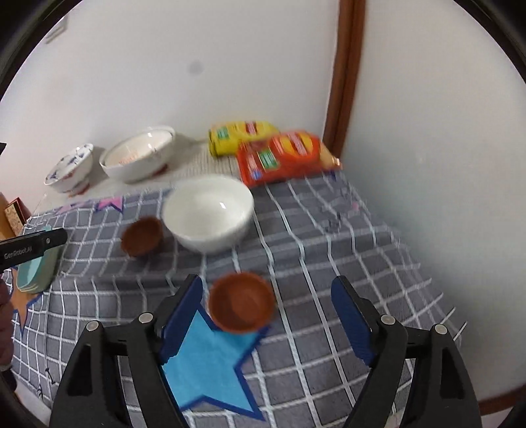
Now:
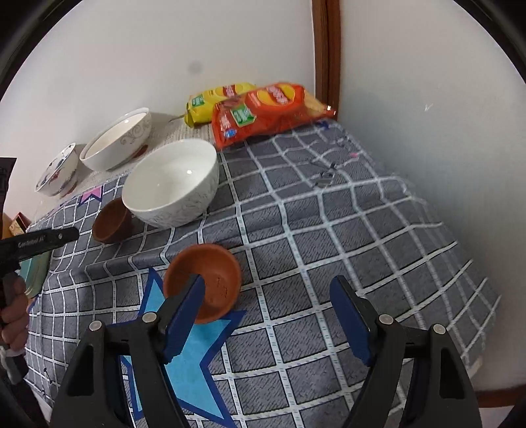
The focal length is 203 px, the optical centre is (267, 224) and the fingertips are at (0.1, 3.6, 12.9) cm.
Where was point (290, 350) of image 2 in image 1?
[305, 354]
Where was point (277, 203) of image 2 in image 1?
[298, 245]
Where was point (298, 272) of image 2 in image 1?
[312, 297]
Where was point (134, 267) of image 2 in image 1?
[171, 285]
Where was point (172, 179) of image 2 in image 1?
[210, 211]
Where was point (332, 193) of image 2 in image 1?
[338, 239]
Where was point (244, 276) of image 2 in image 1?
[270, 298]
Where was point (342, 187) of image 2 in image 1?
[345, 233]
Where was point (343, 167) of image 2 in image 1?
[346, 217]
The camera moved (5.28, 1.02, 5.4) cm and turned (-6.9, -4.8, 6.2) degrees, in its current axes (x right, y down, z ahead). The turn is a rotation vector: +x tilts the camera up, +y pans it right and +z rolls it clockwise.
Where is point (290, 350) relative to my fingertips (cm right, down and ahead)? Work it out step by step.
In image 1: (305, 354)
Lens distortion: too large to triangulate
Estimated depth ≈ 13.9 cm
Right of the camera ≈ 1.8 cm
Down from the camera ≈ 10.1 cm
Offset = (right, down, depth) - fingertips = (1.8, 10.1, 13.9) - (0.1, 3.6, 12.9) = (1.7, 6.5, 1.0) cm
Between the fingers? no
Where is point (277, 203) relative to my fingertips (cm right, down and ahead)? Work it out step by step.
In image 1: (298, 245)
Lens distortion: small
Without the rotation = (298, 245) rotated by (6.9, 4.8, -6.2) degrees = (316, 216)
Shift in x = 316 - 277 = 39 px
Pixels from centre = 316 - 267 = 49 px
Depth = (focal length * move right - pixels from centre * move ahead) / shift = (203 * 5.28 - 49 * 5.4) / 39 = (1071.84 - 264.6) / 39 = 807.24 / 39 = 20.7 cm
Right of the camera = (x - centre x) * depth / focal length = (277 - 267) * 20.7 / 203 = 1.0 cm
Down from the camera = (y - centre y) * depth / focal length = (203 - 224) * 20.7 / 203 = -2.1 cm
Offset = (right, down, depth) - fingertips = (1.0, -2.1, 20.7) - (0.1, 3.6, 12.9) = (0.9, -5.7, 7.8) cm
Between the fingers? no
